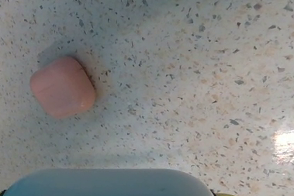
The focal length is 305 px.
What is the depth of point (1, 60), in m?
0.30
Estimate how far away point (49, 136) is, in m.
0.31
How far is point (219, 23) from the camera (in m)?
0.15
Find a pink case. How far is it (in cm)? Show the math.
Position in the image: (62, 87)
Edge pixels: (50, 64), (75, 113)
Size in the image = √((75 - 50)² + (113 - 64)²) = 55 px
Actual size ≈ 4.3 cm
Distance = focal length × actual size / size in the image = 305 × 4.3 / 55 = 23.8 cm
